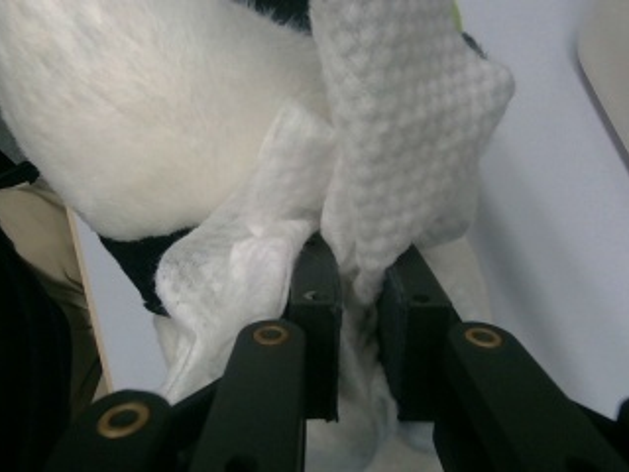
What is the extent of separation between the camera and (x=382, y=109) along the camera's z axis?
7.8 cm

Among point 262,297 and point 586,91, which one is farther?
point 586,91

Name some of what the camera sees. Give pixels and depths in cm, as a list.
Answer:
- wet wipe (401,126): 8.1 cm

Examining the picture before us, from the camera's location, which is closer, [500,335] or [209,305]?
[500,335]

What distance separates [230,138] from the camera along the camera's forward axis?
9.5 cm

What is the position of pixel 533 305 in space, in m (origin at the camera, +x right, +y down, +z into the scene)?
(0.112, 0.036, 0.218)

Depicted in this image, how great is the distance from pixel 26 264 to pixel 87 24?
1.095 ft

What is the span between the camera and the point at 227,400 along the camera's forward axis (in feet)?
0.182

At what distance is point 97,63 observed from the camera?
89 millimetres

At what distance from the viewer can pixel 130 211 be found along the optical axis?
111 millimetres

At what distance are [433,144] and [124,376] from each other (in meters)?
0.214

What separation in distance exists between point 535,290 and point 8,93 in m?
0.230

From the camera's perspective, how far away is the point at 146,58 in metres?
0.089

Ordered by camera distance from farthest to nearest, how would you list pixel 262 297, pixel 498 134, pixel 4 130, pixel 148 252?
1. pixel 4 130
2. pixel 498 134
3. pixel 148 252
4. pixel 262 297

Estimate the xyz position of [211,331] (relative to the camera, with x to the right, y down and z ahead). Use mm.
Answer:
(-23, 21, 95)

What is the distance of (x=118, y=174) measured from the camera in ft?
0.332

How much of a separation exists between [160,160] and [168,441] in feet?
0.212

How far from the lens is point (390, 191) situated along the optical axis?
0.281ft
